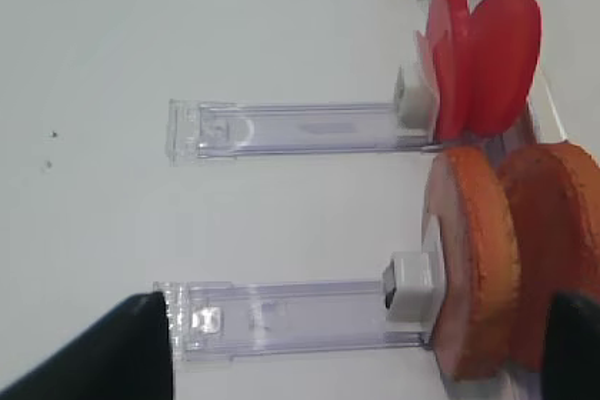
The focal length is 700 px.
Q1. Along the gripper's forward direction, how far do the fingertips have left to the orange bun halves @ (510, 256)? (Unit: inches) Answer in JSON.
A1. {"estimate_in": 4.6}

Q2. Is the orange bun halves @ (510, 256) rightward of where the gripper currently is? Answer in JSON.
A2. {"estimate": true}

